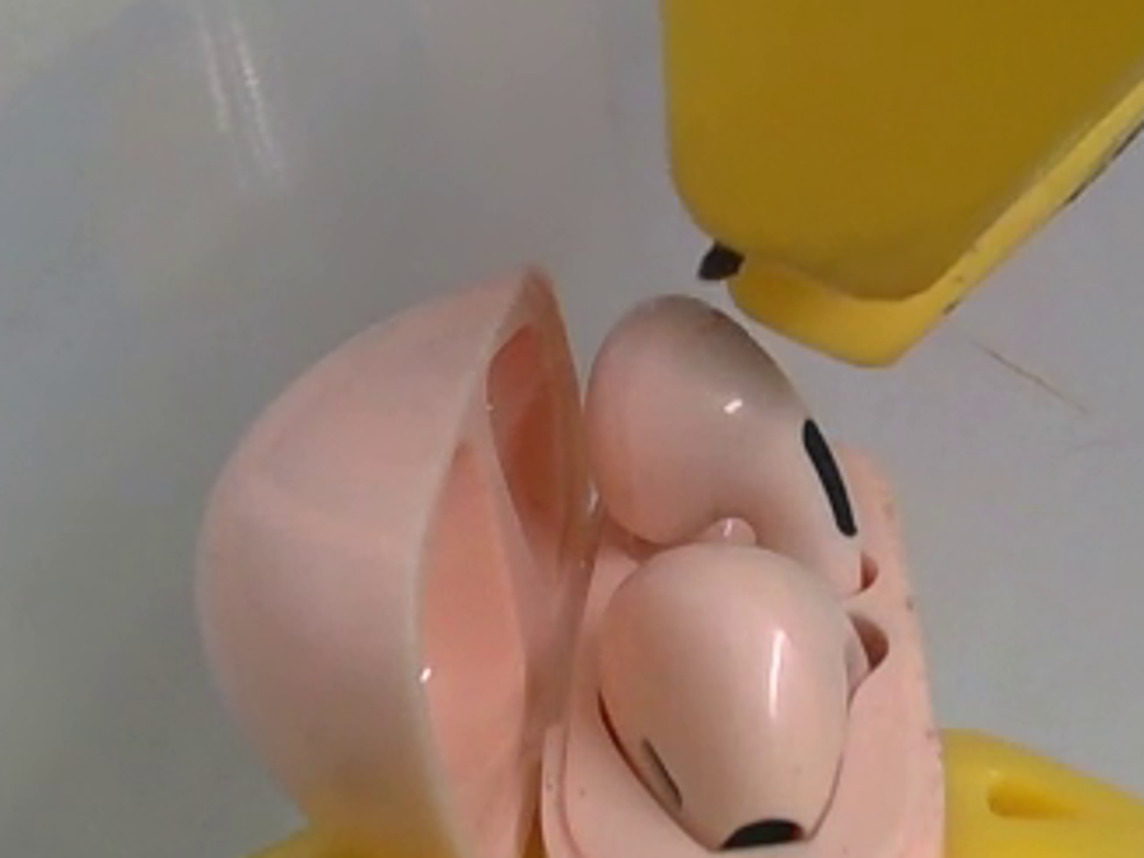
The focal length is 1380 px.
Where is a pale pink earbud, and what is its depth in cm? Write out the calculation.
Pixel: (729, 660)
Endpoints: (732, 548), (732, 845)
Apparent size = 845 - 548 = 297 px
Physical size ~ 1.4 cm
Depth = focal length * physical size / apparent size = 1380 * 1.4 / 297 = 6.5 cm
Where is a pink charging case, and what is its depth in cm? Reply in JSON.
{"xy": [404, 572], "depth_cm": 6.1}
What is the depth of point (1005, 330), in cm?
32.8
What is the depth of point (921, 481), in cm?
29.3
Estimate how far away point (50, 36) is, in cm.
46.2
